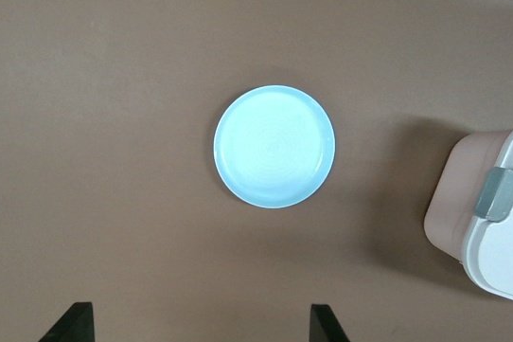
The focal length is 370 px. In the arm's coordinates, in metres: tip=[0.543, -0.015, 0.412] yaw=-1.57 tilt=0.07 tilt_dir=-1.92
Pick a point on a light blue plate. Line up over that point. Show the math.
Light blue plate: pixel (274, 138)
Going straight down, the gripper lands at: (201, 196)
Error right in the picture ~ 0.116 m
Error up in the picture ~ 0.088 m
Picture right, in the arm's axes = (cos(yaw), sin(yaw)) = (cos(-1.57), sin(-1.57)) = (0.001, -1.000)
Picture up, in the arm's axes = (-sin(yaw), cos(yaw)) = (1.000, 0.001)
Move = error right * picture right + error up * picture up = 0.116 * (0.001, -1.000) + 0.088 * (1.000, 0.001) = (0.088, -0.116) m
Target = tip + move = (0.543, -0.015) + (0.088, -0.116) = (0.631, -0.131) m
Length of the move = sqrt(0.088**2 + (-0.116)**2) = 0.146 m
Lined up to begin with (within 0.02 m)? 0.146 >= 0.02, so no
